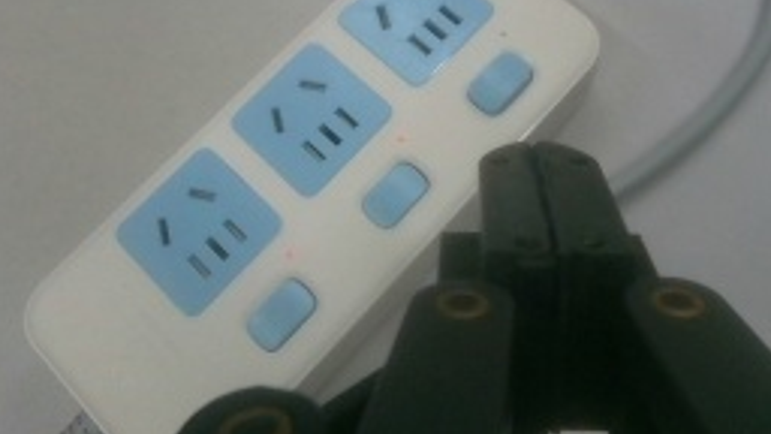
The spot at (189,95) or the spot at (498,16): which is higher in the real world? The spot at (498,16) is higher.
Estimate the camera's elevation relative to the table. It's 197 millimetres up.
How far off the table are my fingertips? The drop is 87 millimetres.
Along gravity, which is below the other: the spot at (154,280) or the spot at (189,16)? It's the spot at (189,16).
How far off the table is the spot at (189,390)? Its height is 29 millimetres.
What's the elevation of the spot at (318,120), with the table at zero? Its height is 29 millimetres.
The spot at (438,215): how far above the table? It's 28 millimetres up.
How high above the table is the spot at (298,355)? It's 29 millimetres up.
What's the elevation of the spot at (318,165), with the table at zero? Its height is 29 millimetres.
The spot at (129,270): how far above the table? It's 29 millimetres up.
